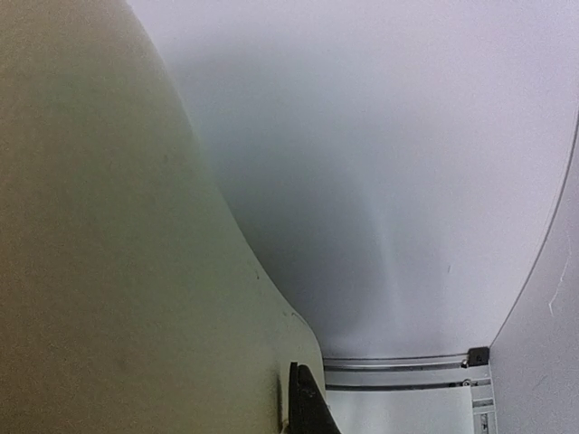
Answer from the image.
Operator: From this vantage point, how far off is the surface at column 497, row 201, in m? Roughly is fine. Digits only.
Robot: 0.21
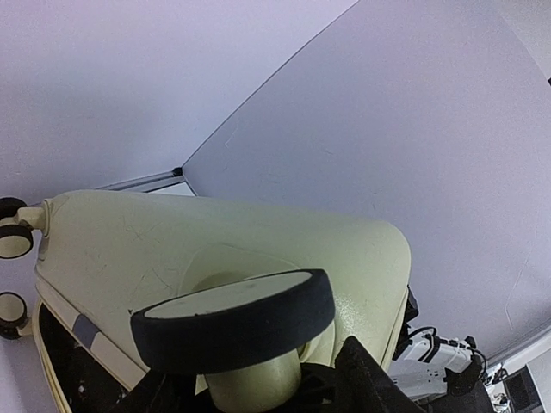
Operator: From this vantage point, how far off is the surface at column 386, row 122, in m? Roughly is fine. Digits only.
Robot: 0.64
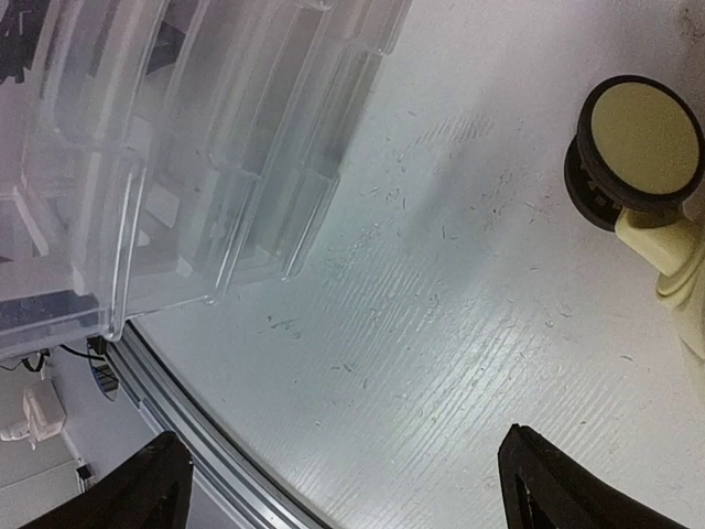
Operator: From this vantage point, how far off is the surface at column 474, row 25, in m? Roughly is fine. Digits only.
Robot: 0.17
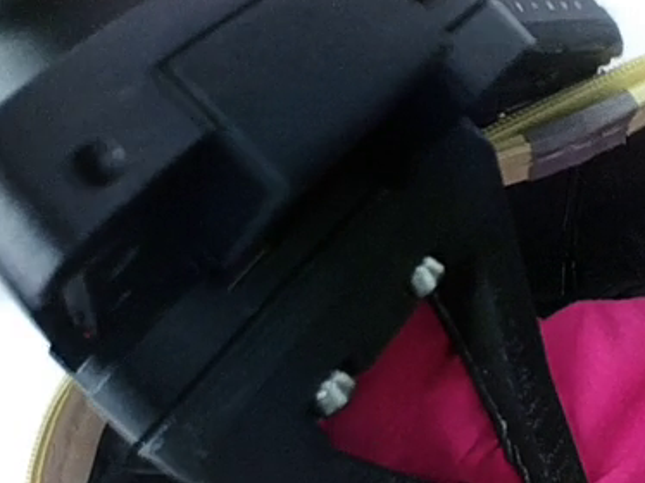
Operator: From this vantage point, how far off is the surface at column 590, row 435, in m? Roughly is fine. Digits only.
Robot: 0.12
